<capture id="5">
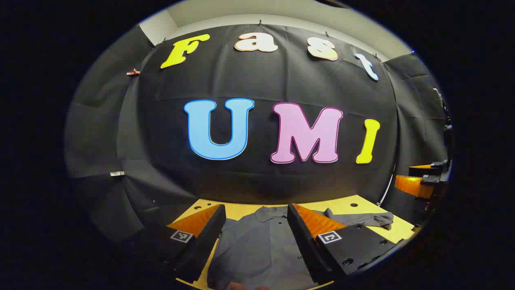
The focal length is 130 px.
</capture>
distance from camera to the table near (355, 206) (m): 0.537
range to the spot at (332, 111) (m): 0.556
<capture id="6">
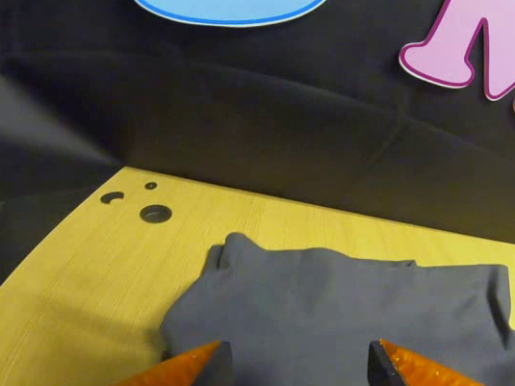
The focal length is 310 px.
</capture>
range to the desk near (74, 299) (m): 0.324
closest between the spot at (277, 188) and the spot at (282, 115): spot at (282, 115)
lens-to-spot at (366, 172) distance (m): 0.508
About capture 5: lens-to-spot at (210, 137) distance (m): 0.587
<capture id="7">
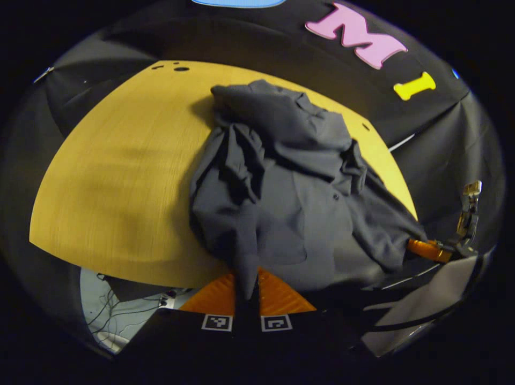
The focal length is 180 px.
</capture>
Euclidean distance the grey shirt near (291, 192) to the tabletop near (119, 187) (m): 0.255
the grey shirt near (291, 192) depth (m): 0.247
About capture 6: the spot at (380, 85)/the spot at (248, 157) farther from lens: spot at (248, 157)
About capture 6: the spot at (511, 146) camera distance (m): 0.391
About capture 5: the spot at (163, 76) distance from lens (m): 0.529
